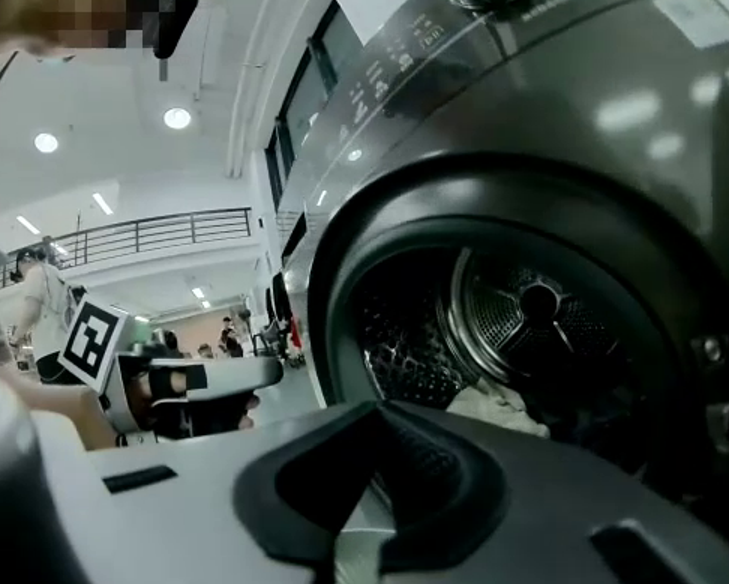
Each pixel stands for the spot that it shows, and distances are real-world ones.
What is the direct line distance between the spot at pixel (290, 207) and the spot at pixel (345, 201)? Answer: 6.8 inches
the depth at the spot at pixel (290, 207)? Answer: 13.2 inches
What's the camera's distance to the spot at pixel (294, 218)? Answer: 12.7 inches
Which has the larger depth value, the spot at pixel (264, 113) or the spot at pixel (215, 305)? Answer: the spot at pixel (215, 305)
Find the distance between the spot at pixel (345, 201) and the camera. Answer: 7.9 inches
Estimate the camera's range to the spot at pixel (476, 305). Answer: 24.6 inches
Guess how far the spot at pixel (561, 138) is from the lens. Answer: 2.7 inches
